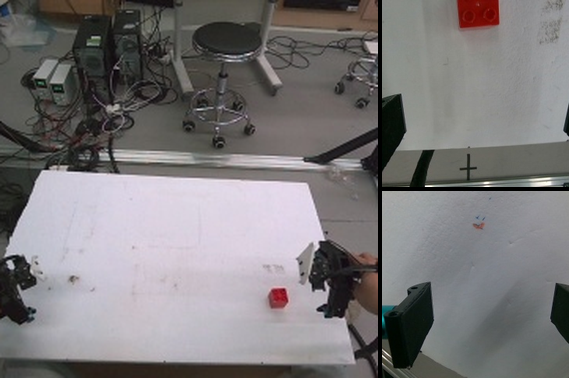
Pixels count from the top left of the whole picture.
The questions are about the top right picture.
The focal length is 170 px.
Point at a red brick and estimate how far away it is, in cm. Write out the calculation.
Pixel: (479, 12)
Opposite edges: (458, 14), (498, 14)
Size in pixels = 498 − 458 = 40 px
True size ≈ 3.6 cm
Depth = focal length × true size ÷ size in pixels = 170 × 3.6 ÷ 40 = 15.3 cm
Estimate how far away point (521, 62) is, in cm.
18.5
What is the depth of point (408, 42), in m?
0.170
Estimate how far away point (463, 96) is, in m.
0.191
